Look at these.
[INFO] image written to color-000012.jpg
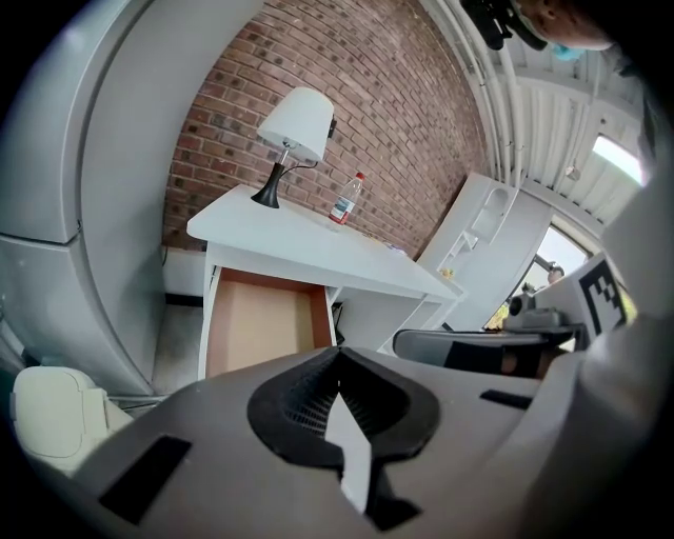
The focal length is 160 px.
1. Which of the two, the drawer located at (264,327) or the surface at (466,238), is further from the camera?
The surface at (466,238)
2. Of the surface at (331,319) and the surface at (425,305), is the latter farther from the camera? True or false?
True
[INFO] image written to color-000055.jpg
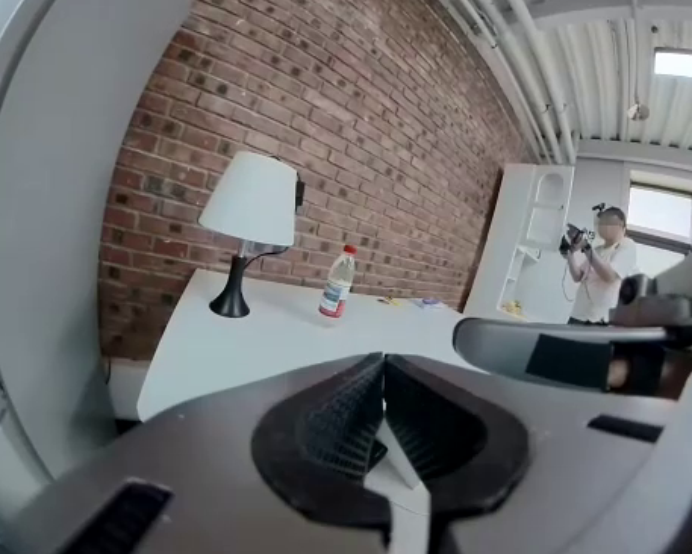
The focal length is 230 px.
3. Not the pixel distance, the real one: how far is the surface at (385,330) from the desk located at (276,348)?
36.6 centimeters
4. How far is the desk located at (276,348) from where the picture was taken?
47.3 centimeters
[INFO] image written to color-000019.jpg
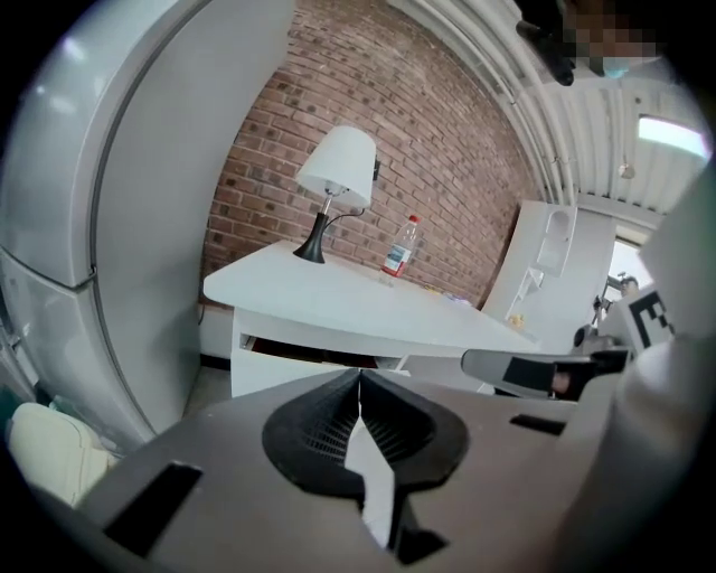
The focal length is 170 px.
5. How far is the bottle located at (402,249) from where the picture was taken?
48.3 centimeters
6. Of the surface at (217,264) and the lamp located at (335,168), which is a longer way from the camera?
The surface at (217,264)
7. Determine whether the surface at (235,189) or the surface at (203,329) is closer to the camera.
The surface at (235,189)
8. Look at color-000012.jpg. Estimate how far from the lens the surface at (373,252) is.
64.0 centimeters
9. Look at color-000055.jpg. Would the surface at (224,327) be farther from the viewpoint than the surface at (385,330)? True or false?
False
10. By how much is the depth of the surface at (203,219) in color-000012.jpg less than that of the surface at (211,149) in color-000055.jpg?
41.9 centimeters
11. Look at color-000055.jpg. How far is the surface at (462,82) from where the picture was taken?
101.9 centimeters
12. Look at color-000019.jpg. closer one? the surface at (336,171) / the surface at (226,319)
The surface at (336,171)
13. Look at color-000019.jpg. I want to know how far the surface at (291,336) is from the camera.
24.8 centimeters
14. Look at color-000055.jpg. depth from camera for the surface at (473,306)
166.9 centimeters
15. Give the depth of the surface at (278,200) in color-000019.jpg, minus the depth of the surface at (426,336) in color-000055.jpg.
-12.7 centimeters
